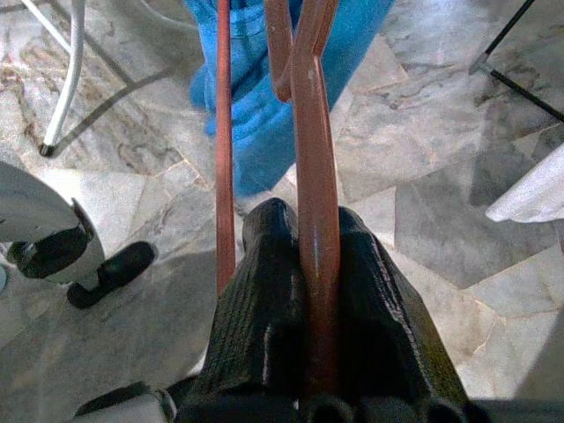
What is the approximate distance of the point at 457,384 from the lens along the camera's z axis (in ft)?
0.196

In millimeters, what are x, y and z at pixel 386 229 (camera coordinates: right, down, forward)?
(253, 52, 876)

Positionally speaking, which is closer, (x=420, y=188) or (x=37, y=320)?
(x=37, y=320)

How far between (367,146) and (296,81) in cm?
90.2

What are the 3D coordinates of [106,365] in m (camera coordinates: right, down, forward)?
(-0.347, 0.309, 0.705)

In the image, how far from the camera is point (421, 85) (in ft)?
3.463

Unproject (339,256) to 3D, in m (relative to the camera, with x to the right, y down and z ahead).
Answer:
(0.011, 0.010, 0.071)

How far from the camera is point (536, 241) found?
0.908 metres

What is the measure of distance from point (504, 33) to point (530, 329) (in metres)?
0.782

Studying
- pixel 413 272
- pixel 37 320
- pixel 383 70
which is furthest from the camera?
pixel 383 70

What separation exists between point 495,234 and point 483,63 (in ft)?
1.804

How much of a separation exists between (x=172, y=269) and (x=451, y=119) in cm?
85.2

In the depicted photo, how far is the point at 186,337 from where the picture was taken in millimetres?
736

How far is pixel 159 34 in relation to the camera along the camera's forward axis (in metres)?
1.007

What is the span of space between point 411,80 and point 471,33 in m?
0.315

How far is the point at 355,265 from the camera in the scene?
2.65 inches

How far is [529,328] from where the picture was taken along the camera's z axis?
2.714 feet

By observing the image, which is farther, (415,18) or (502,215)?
(415,18)

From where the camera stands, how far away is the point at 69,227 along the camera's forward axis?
461 mm

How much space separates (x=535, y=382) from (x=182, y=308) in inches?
30.64

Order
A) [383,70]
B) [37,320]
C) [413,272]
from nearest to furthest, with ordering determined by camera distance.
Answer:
[37,320]
[413,272]
[383,70]

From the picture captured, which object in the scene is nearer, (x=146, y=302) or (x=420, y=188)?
(x=146, y=302)

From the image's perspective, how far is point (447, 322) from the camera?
2.670 ft
